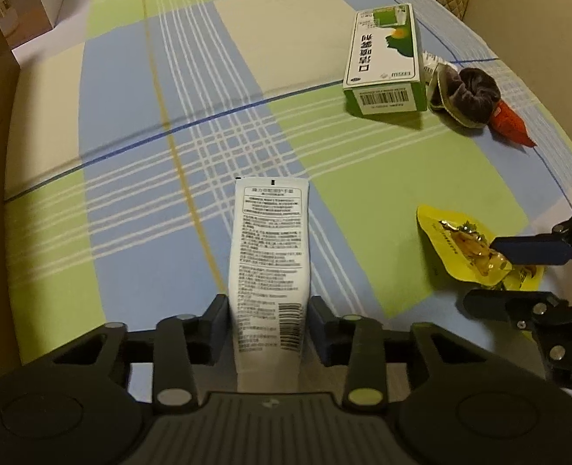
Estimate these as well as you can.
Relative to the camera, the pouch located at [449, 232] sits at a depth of 6.7 inches.
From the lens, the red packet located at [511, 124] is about 8.3 inches away.
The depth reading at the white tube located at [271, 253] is 6.5 inches.
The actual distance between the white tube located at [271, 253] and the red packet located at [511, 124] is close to 8.7 inches.
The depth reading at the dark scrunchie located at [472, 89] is 8.7 inches.
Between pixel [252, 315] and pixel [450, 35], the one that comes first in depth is pixel [252, 315].
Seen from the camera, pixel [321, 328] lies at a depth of 4.5 inches.
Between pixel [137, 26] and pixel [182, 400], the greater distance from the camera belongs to pixel [137, 26].
